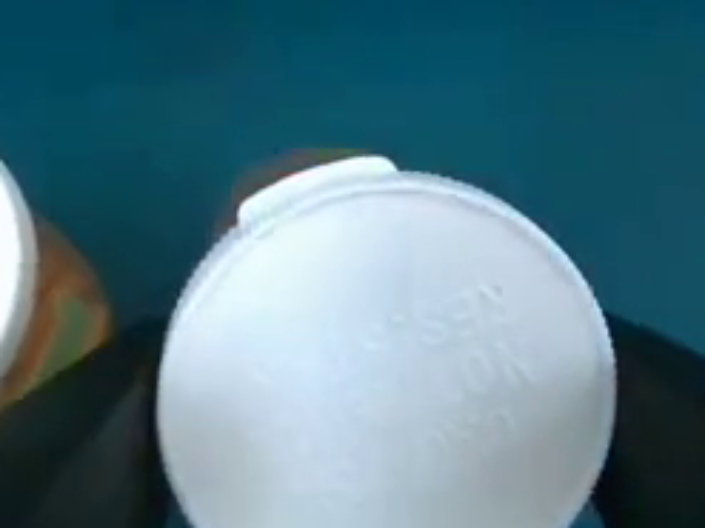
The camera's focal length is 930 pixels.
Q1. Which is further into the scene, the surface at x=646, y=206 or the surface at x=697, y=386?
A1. The surface at x=646, y=206.

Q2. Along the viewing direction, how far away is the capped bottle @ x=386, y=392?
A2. 0.090 metres.

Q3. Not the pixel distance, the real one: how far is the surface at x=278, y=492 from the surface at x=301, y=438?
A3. 0.006 metres.

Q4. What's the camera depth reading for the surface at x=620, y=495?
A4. 0.095 metres.

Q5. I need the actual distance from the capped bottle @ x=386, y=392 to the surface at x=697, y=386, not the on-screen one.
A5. 0.028 metres.

